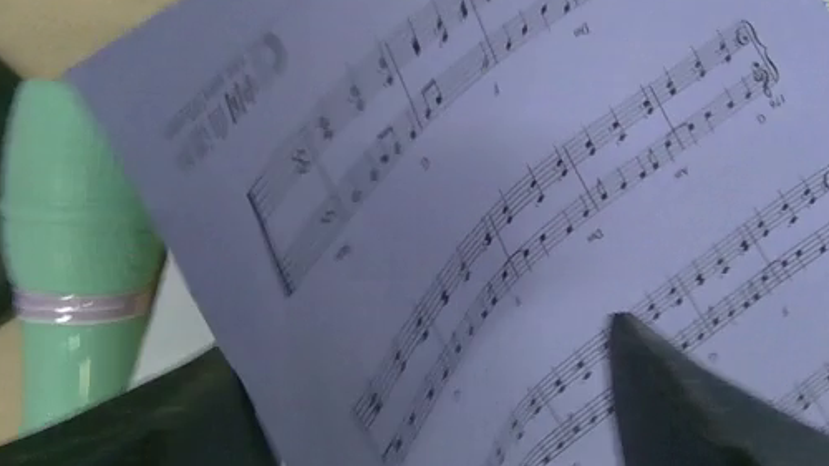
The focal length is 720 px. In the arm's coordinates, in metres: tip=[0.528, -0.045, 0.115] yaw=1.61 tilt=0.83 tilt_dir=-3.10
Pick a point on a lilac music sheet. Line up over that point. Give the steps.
Lilac music sheet: at (509, 116)
Going straight down, the gripper lands at: (466, 278)
Error right in the image ≈ 0.013 m
Error up in the image ≈ 0.051 m
Image right, in the arm's axes = (cos(yaw), sin(yaw)) = (cos(1.61), sin(1.61)) = (-0.039, 0.999)
Image up, in the arm's axes = (-sin(yaw), cos(yaw)) = (-0.999, -0.039)
Move = error right × image right + error up × image up = 0.013 × (-0.039, 0.999) + 0.051 × (-0.999, -0.039) = (-0.051, 0.011) m
Goal = tip + move = (0.528, -0.045) + (-0.051, 0.011) = (0.477, -0.034) m
Distance to move = √((-0.051)² + 0.011²) = 0.052 m
Already lined up (within 0.02 m)? 0.052 ≥ 0.02, so no
